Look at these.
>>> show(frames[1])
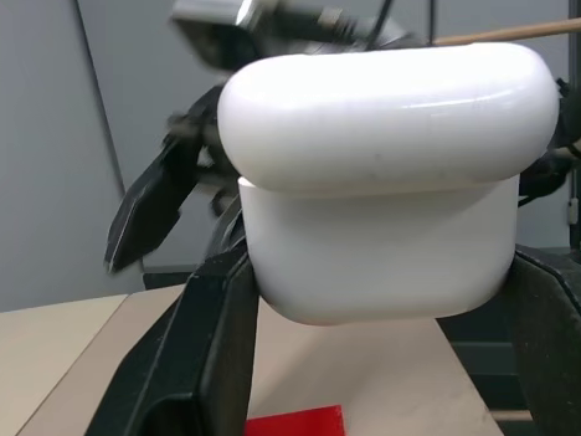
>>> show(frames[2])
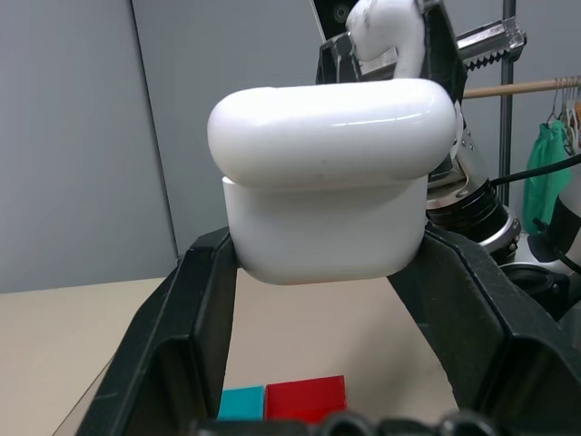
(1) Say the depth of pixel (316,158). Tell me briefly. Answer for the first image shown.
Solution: From where the picture was taken, pixel (316,158) is about 7.1cm away.
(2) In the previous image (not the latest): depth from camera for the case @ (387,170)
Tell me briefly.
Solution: From the lens, the case @ (387,170) is about 7.1cm away.
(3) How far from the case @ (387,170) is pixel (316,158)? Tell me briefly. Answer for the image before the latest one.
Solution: The real-world distance between pixel (316,158) and the case @ (387,170) is approximately 1.1cm.
